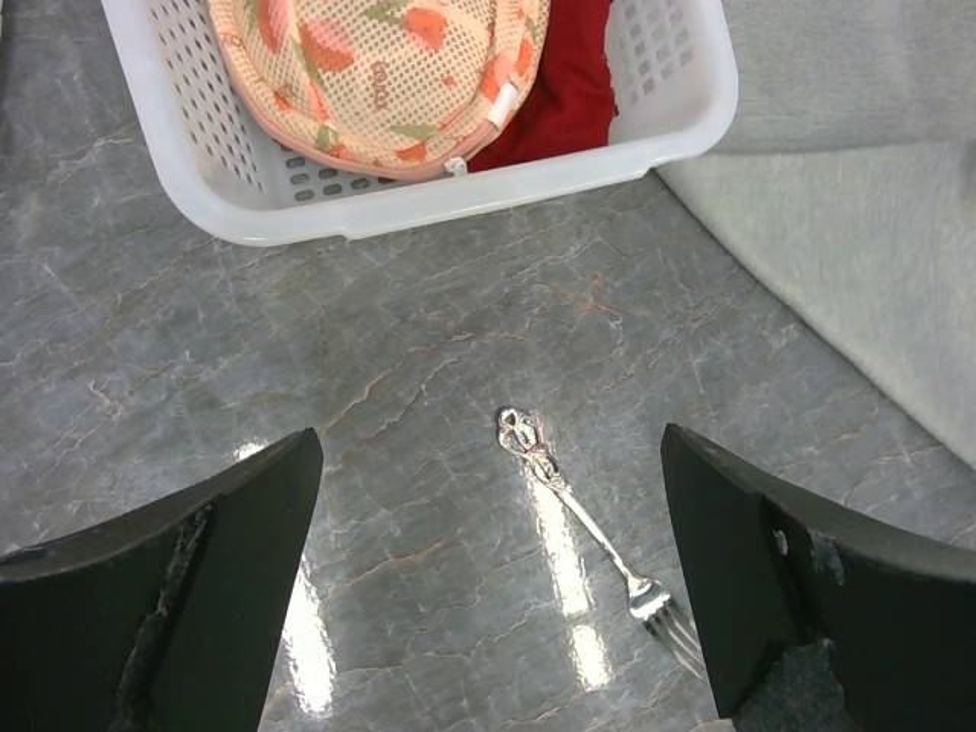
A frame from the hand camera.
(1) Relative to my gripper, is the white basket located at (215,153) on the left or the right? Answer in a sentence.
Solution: To grasp the white basket, the jaws have to slide left.
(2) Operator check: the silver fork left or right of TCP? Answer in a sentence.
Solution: Relative to the end effector, the silver fork falls on the right.
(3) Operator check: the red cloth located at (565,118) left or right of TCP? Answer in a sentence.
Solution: With respect to the fingers, the red cloth is located on the right.
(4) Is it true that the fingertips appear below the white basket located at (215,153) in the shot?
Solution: Yes.
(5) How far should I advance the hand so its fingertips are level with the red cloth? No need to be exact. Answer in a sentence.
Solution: Measured along the approach axis, the fingertips are short of the red cloth by 23 centimeters.
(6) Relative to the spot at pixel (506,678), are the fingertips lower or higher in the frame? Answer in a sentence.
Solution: In the frame, the fingertips appear higher than the spot at pixel (506,678).
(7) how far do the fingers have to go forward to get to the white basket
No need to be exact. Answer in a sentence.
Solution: Moving straight along its axis, the tool tip reaches the level of the white basket after 16 centimeters.
